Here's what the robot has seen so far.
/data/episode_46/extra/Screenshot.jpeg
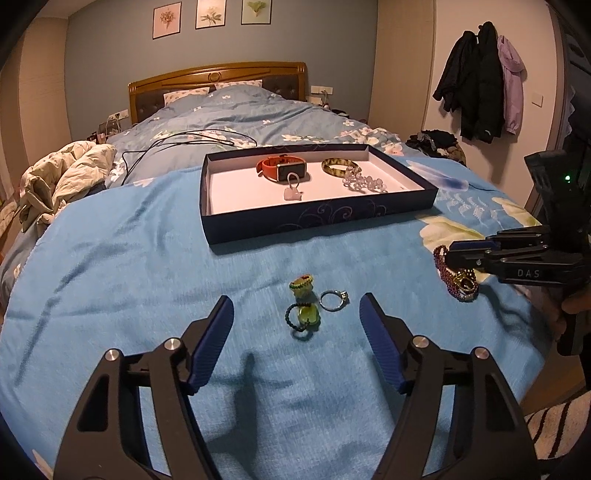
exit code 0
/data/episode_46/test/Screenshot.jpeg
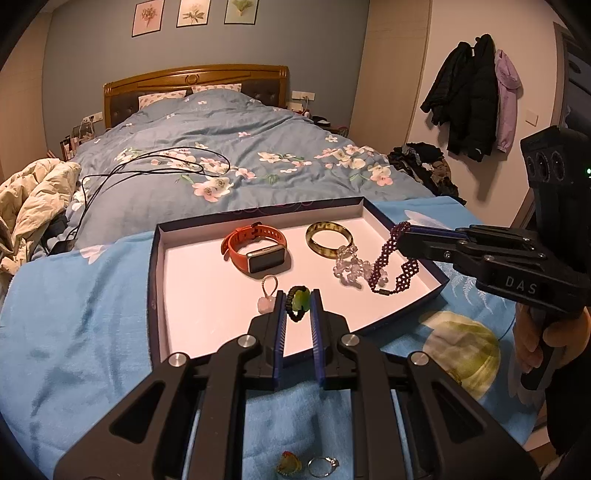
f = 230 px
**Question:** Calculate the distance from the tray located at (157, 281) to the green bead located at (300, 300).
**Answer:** 16 cm

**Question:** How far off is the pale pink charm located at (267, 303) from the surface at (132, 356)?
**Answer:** 14 cm

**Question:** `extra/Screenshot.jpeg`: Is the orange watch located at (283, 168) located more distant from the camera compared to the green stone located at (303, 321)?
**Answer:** yep

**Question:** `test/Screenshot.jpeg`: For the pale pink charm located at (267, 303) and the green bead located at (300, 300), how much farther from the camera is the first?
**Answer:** 7 cm

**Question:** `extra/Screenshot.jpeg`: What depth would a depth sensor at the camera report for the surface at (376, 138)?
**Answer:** 84 cm

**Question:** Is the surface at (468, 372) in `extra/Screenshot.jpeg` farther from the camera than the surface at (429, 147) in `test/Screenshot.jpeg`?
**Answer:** nope

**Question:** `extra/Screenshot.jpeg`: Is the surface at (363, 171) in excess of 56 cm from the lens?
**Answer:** nope

